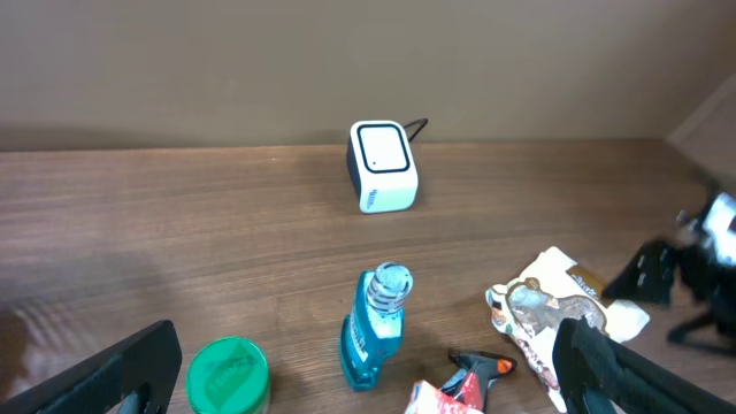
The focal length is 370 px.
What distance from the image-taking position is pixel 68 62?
46.6cm

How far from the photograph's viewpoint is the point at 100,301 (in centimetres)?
41.1

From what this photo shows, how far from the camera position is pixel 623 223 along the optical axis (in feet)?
2.163

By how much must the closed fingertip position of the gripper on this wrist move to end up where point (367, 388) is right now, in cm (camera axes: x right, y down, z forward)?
(-0.1, 15.5, 29.5)

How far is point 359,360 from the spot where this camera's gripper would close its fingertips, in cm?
28.3

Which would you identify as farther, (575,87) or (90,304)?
(575,87)

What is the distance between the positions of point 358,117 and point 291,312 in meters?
0.350

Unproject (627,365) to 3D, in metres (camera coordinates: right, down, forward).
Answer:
(0.048, 0.029, 0.069)

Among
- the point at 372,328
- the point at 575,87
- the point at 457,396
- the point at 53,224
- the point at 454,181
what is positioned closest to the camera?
the point at 372,328

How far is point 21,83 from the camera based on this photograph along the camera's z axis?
1.548 feet

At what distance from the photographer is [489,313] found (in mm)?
490

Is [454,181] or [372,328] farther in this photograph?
[454,181]

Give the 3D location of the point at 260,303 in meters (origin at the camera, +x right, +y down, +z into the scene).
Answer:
(-0.130, 0.113, 0.444)

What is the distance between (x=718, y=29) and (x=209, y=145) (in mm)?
937

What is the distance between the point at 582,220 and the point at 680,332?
0.254m

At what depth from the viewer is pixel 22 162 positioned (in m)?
0.517

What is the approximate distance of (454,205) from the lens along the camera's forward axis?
2.013 ft

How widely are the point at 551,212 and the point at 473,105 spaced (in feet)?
0.771

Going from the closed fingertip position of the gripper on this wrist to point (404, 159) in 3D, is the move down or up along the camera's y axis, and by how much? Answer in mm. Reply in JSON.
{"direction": "up", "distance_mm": 106}

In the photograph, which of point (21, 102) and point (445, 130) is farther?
point (445, 130)

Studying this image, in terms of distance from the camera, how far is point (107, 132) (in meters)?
0.552

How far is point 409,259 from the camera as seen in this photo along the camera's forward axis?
52.6 centimetres

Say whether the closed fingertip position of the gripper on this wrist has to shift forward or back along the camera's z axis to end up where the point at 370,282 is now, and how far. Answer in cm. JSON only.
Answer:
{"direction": "forward", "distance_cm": 20.4}

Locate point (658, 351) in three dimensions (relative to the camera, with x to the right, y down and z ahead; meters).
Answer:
(0.389, 0.193, 0.496)

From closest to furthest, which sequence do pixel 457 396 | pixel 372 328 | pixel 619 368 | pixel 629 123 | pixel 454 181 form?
pixel 619 368
pixel 372 328
pixel 457 396
pixel 454 181
pixel 629 123

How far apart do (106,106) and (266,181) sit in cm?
24.2

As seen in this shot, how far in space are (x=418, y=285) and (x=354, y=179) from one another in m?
0.185
